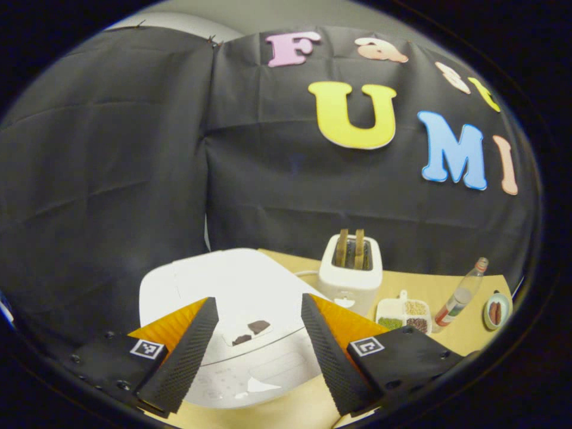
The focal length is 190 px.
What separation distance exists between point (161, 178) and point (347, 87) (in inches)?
34.71

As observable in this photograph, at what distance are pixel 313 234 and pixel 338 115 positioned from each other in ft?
1.786

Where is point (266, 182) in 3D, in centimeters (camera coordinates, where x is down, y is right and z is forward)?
(-14.9, -7.8, 77.2)

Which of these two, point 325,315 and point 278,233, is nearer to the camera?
point 325,315

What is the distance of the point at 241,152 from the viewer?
774 millimetres

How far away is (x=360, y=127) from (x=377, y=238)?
48.3 centimetres

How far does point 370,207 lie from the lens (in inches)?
26.58

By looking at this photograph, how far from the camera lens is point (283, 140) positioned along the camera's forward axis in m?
0.702

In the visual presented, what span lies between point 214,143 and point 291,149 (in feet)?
1.268

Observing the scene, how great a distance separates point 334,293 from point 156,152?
0.847 m

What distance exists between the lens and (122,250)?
551 mm

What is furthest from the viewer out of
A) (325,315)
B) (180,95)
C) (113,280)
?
(180,95)

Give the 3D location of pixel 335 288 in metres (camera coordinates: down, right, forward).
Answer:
(0.160, 0.101, 0.334)

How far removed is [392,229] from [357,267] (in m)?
0.405

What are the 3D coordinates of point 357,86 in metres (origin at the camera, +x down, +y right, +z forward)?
(-0.555, 0.308, 0.544)

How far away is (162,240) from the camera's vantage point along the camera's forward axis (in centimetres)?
72.6

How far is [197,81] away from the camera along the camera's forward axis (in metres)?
0.682

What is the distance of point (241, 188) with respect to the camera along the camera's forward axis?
819mm

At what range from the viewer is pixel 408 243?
0.657 meters

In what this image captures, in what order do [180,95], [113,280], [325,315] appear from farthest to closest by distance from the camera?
1. [180,95]
2. [113,280]
3. [325,315]

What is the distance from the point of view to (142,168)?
590mm

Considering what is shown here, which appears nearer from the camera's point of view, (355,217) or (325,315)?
(325,315)

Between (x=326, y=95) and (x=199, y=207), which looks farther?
(x=199, y=207)
